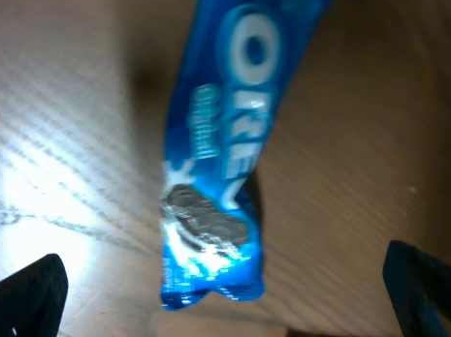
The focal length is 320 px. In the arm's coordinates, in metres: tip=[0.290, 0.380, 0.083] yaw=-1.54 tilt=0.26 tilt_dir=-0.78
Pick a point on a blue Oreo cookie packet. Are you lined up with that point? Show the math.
Blue Oreo cookie packet: pixel (212, 172)
Going straight down, the gripper lands at: (192, 198)
Gap right in the image ~ 0.009 m
Gap up in the image ~ 0.015 m
Image right, in the arm's axes = (cos(yaw), sin(yaw)) = (cos(-1.54), sin(-1.54)) = (0.031, -1.000)
Image up, in the arm's axes = (-sin(yaw), cos(yaw)) = (1.000, 0.031)
Move = gap right * image right + gap up * image up = 0.009 * (0.031, -1.000) + 0.015 * (1.000, 0.031) = (0.015, -0.009) m
New position = tip + move = (0.290, 0.380) + (0.015, -0.009) = (0.305, 0.371) m
Distance to move = sqrt(0.015**2 + (-0.009)**2) = 0.017 m
Lined up (within 0.02 m)? 0.017 < 0.02, so yes
